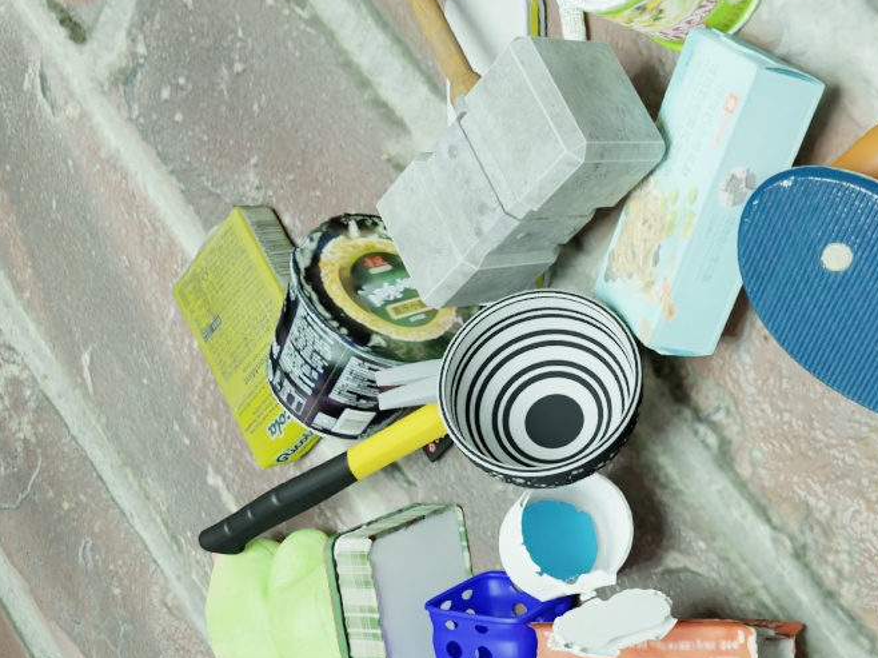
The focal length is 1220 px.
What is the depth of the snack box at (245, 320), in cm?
96.6
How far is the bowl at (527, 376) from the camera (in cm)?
73.4
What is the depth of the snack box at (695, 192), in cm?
70.7
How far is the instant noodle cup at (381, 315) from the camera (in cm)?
85.2
